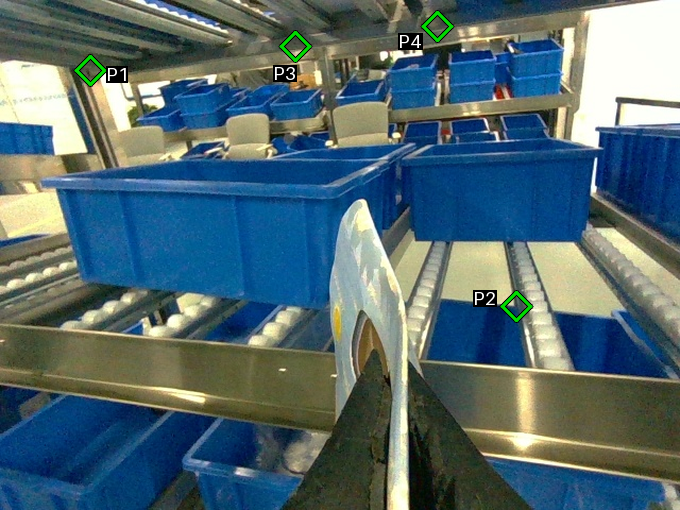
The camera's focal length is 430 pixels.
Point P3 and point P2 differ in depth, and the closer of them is point P2.
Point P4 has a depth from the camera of 107.5 cm.
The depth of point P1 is 117.1 cm.
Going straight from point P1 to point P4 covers 94.1 cm.
